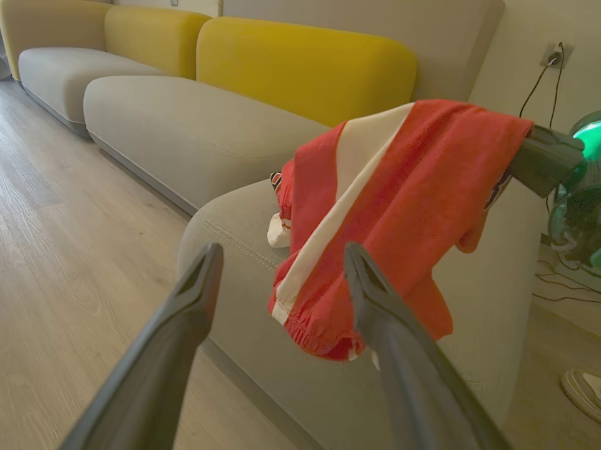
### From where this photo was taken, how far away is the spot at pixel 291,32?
It's about 1304 mm away.

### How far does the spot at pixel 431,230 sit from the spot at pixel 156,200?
Around 1220 mm.

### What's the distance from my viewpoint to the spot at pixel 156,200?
1195 mm from the camera.

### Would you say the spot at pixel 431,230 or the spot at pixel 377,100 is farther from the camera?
I'd go with the spot at pixel 377,100.

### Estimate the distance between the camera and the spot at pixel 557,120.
Close to 1221 mm.

